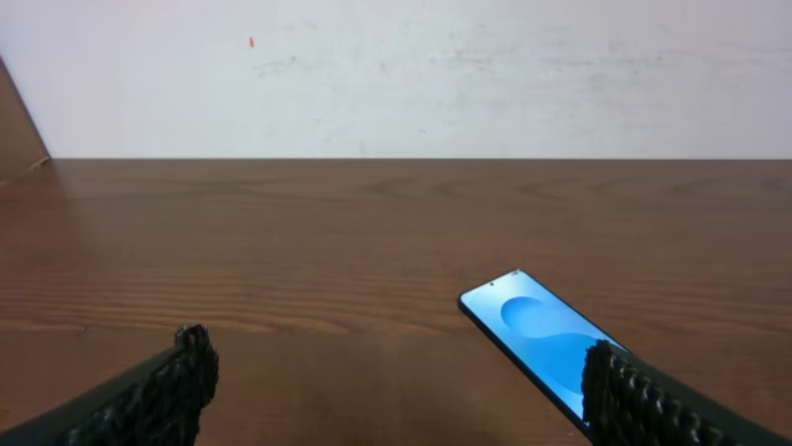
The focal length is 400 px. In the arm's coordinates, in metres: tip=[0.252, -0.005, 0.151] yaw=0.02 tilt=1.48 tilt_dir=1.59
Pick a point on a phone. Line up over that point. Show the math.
Phone: pixel (542, 333)
Going straight down, the gripper lands: below the image
Gap right in the image ≈ 0.109 m
Gap up in the image ≈ 0.154 m
Image right, in the arm's axes = (cos(yaw), sin(yaw)) = (cos(0.02), sin(0.02)) = (1.000, 0.020)
Image up, in the arm's axes = (-sin(yaw), cos(yaw)) = (-0.020, 1.000)
Move = gap right × image right + gap up × image up = 0.109 × (1.000, 0.020) + 0.154 × (-0.020, 1.000) = (0.106, 0.156) m
Goal = tip + move = (0.252, -0.005) + (0.106, 0.156) = (0.358, 0.151) m
Distance to move = √(0.106² + 0.156²) = 0.189 m
Lined up already (within 0.02 m)? 0.189 ≥ 0.02, so no
